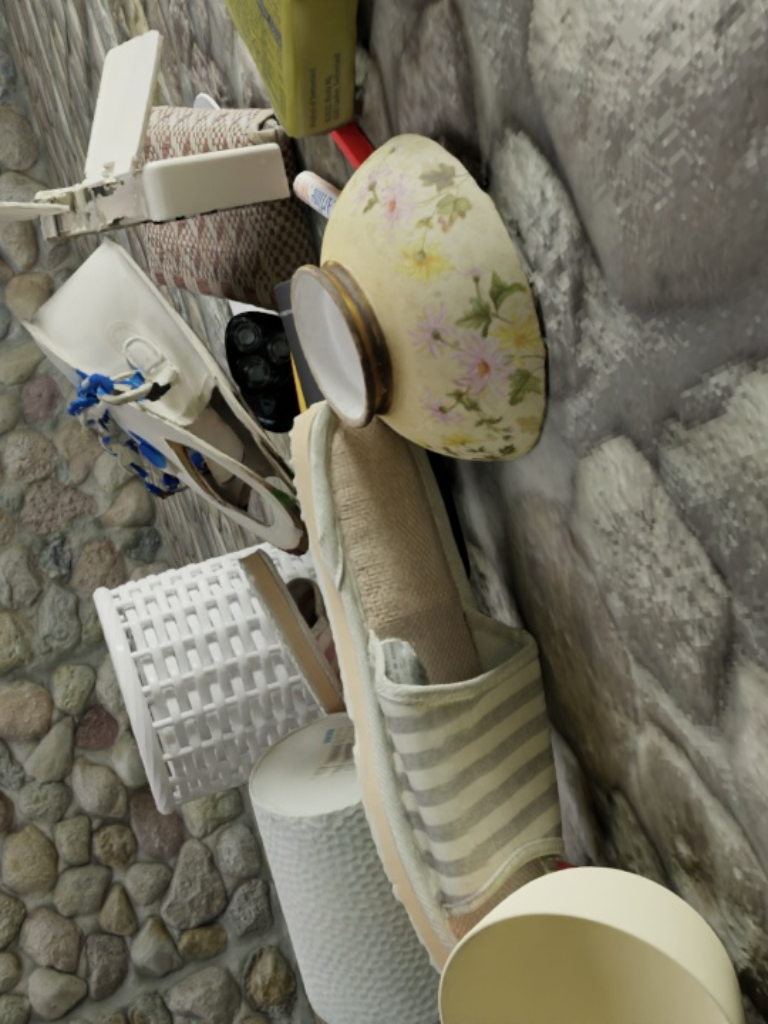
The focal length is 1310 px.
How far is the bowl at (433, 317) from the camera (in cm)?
55.3
